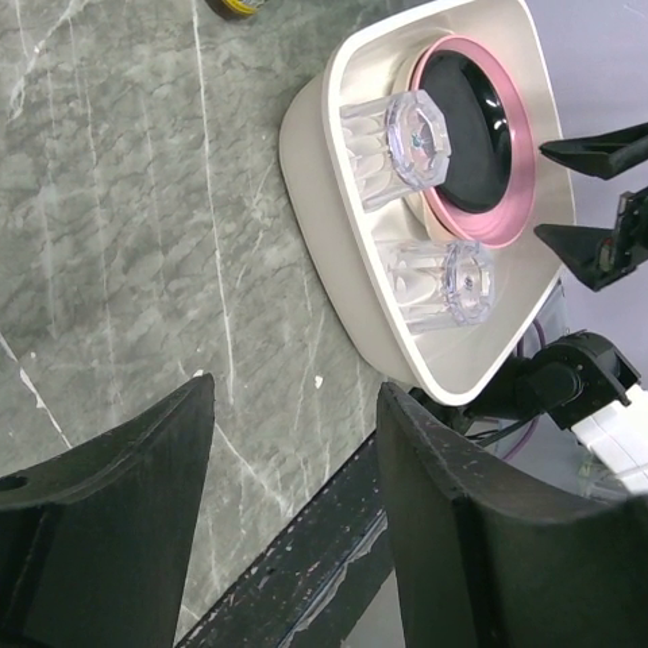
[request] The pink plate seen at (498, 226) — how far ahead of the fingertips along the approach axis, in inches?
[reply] 13.1 inches along the approach axis.
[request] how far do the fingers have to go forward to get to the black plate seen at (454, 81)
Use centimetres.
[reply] Still 40.3 centimetres.
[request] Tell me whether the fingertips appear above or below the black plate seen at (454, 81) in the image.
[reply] The fingertips appear below the black plate seen at (454, 81) in the image.
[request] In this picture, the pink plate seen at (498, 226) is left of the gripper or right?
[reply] It's right for the pink plate seen at (498, 226).
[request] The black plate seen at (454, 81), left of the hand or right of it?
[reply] Right, no doubt.
